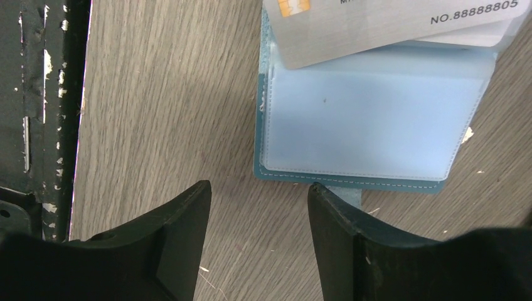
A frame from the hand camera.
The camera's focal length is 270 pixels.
> I need to know whether the white VIP credit card located at column 325, row 29 is less than 20 cm from the hand's fingertips.
Yes
